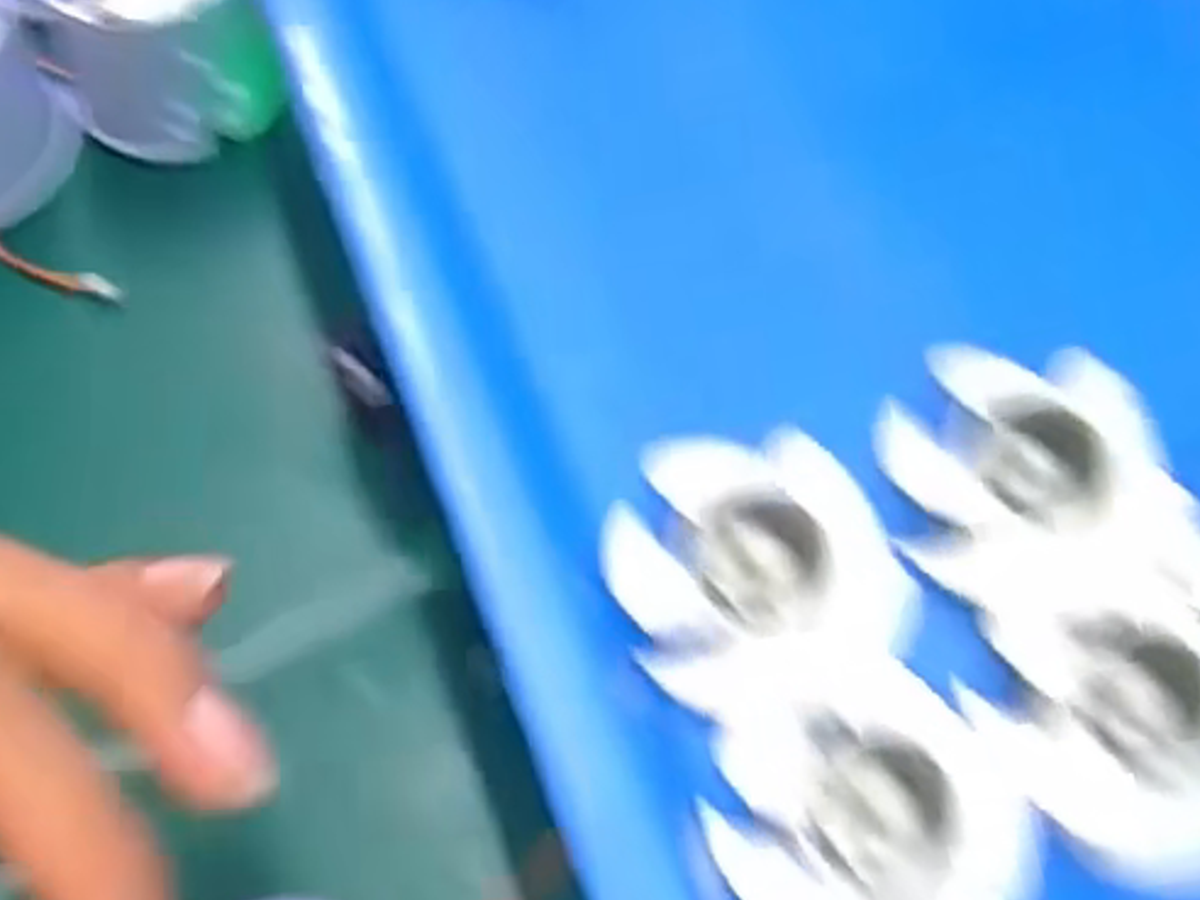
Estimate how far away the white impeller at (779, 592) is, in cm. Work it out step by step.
Edge pixels: (614, 603), (872, 505)
True span ~ 4.5 cm
Span in the image = sqrt((872 - 614)**2 + (603 - 505)**2) = 276 px
Focal length ~ 1410 px
Depth = focal length * true span / span in the image = 1410 * 4.5 / 276 = 23.0 cm
